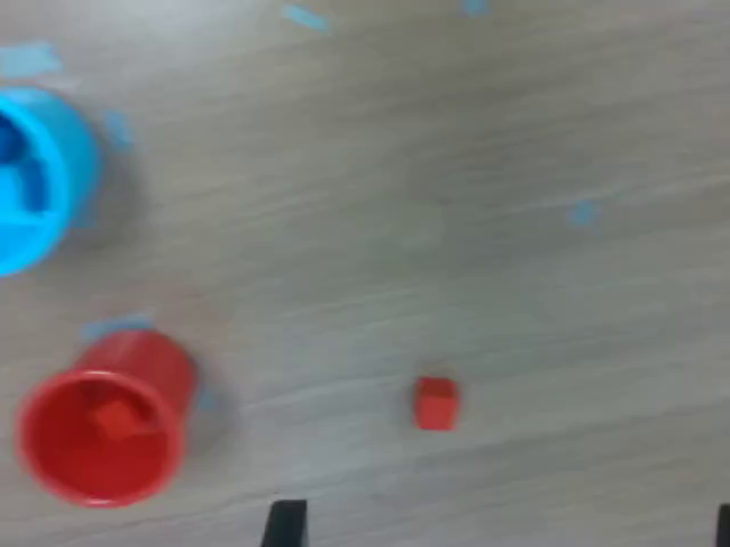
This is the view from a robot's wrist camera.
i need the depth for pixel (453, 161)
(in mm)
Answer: 424
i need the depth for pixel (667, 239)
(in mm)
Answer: 445
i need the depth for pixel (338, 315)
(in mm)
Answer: 460
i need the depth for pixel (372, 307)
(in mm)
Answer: 459
